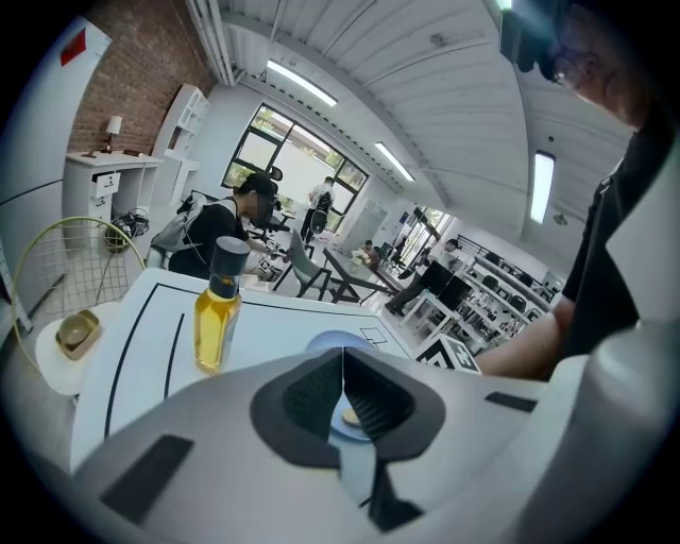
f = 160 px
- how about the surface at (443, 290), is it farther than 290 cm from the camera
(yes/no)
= no
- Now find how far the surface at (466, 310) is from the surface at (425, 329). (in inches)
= 38.5
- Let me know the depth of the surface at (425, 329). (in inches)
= 122.4
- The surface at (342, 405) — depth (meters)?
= 0.250
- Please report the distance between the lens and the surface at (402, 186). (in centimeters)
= 478.2
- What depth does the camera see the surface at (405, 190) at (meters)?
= 4.667
